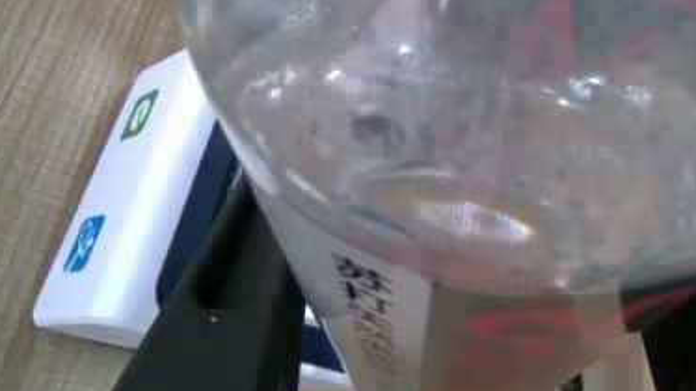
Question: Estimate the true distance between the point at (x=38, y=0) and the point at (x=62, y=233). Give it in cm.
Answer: 8.4

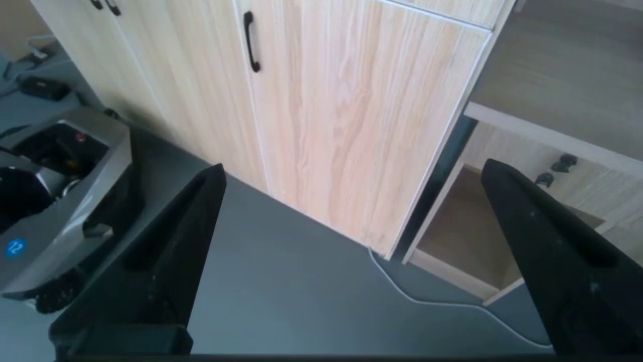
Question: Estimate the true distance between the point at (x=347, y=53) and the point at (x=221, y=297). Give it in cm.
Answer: 78.2

